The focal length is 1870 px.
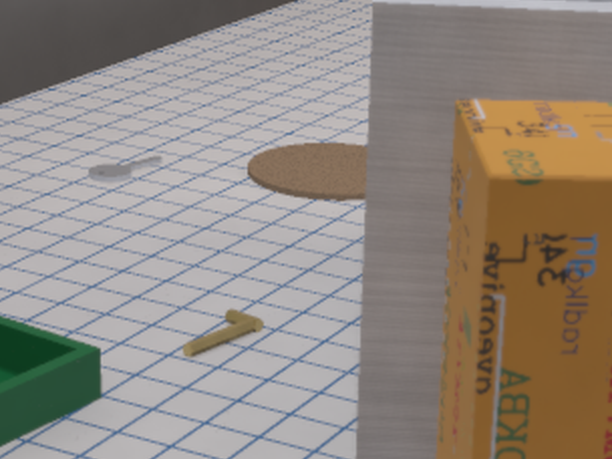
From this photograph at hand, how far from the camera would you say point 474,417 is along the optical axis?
0.463 m

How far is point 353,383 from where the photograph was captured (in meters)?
0.839

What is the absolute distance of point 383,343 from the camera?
23.76 inches

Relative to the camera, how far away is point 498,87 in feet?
1.883

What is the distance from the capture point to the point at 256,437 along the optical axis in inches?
30.86
